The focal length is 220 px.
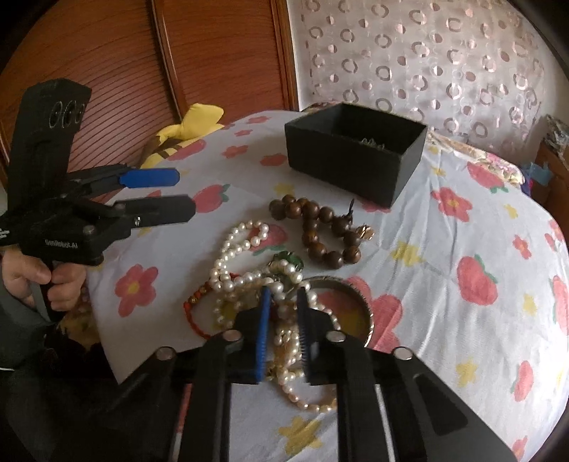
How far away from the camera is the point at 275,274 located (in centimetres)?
14.0

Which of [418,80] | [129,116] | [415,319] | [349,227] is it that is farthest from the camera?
[418,80]

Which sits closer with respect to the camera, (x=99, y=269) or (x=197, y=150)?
(x=99, y=269)

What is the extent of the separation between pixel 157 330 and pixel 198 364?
0.106 m

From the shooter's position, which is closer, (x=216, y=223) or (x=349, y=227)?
(x=349, y=227)

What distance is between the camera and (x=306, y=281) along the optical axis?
140 mm

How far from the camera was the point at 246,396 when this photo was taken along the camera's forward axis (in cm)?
10.2

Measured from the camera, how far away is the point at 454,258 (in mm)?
143

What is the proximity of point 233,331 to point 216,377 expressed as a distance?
2.3cm

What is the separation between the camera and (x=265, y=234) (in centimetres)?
17.9

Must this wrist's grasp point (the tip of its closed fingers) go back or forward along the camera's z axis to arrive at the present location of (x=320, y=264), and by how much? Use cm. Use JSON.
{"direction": "forward", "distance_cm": 2.8}

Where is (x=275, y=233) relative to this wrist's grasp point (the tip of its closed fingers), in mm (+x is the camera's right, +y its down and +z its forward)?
(-8, -42, 55)

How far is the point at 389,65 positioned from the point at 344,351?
211.1cm

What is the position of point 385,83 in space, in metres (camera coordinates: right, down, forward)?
(0.892, -1.364, 1.398)

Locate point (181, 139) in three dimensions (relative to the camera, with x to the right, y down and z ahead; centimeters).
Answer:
(-33.8, -33.4, 61.8)

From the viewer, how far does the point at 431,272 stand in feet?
0.455

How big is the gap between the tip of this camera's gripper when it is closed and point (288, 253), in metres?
0.041

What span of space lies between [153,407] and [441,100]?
2.141 meters

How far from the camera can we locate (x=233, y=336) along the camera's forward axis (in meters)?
0.073

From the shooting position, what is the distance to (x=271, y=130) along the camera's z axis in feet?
1.144

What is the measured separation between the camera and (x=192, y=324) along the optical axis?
13.3 centimetres

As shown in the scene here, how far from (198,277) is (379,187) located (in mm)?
172

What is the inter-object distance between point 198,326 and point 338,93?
2.250m

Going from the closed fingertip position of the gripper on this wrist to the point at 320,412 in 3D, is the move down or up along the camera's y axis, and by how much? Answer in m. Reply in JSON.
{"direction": "down", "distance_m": 0.059}

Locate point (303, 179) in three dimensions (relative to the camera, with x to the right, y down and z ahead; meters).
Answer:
(0.022, -0.066, 0.233)

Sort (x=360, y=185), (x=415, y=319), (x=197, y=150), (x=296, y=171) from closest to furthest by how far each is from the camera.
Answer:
(x=415, y=319) < (x=360, y=185) < (x=296, y=171) < (x=197, y=150)

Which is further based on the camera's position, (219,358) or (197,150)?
(197,150)
